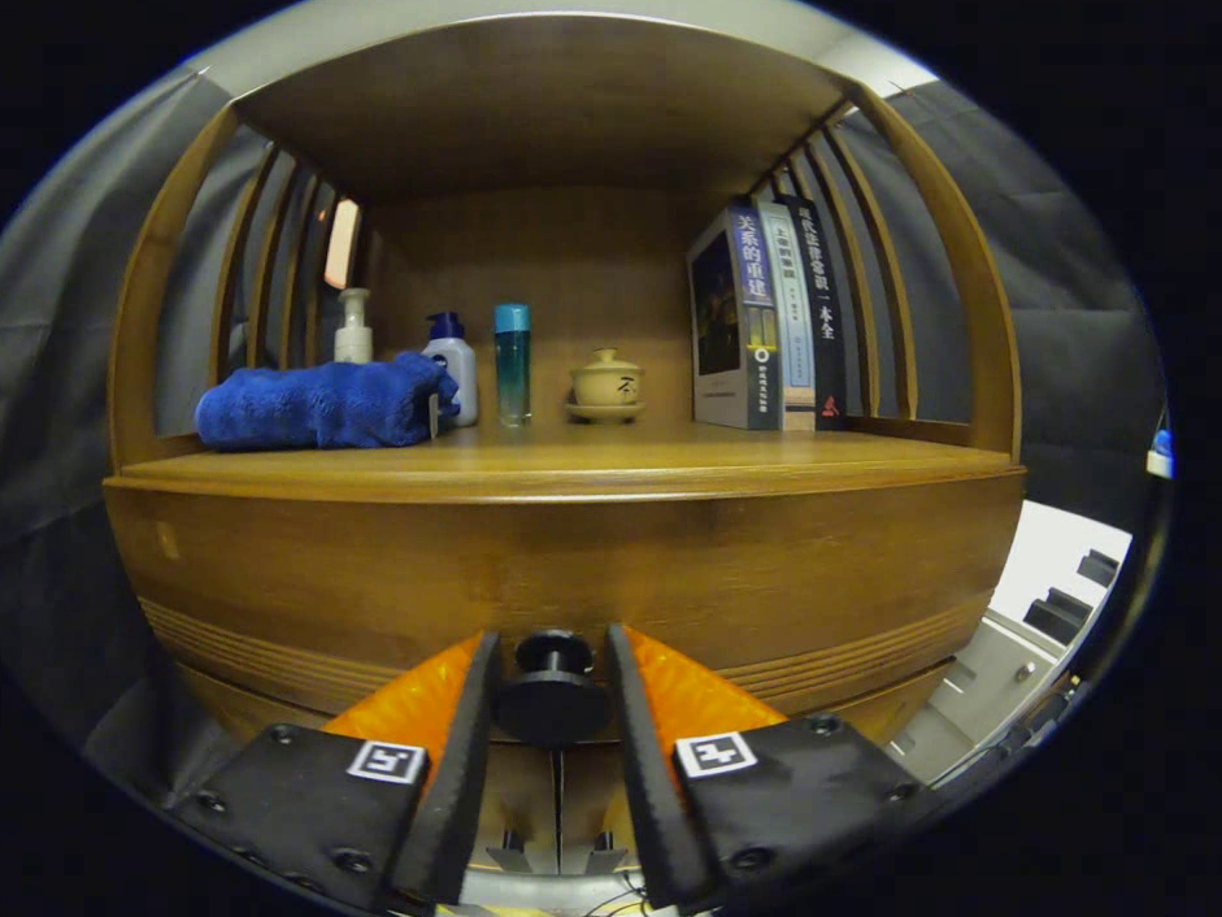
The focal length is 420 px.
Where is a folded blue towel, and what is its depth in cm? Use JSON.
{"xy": [321, 404], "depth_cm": 23.7}
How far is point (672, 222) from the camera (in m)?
0.486
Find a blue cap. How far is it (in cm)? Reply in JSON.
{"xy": [446, 325], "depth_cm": 45.0}
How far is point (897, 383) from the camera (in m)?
0.245
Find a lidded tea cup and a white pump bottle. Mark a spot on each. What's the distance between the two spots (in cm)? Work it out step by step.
Lidded tea cup: at (607, 382), depth ≈ 43.5 cm
White pump bottle: at (352, 325), depth ≈ 43.7 cm
Offset in the image plane ≈ 31.0 cm
Depth offset = 43.7 − 43.5 = 0.2 cm
Distance = √(offset in the image plane² + depth offset²) = √(31.0² + 0.2²) = 31.0 cm
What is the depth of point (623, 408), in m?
0.430
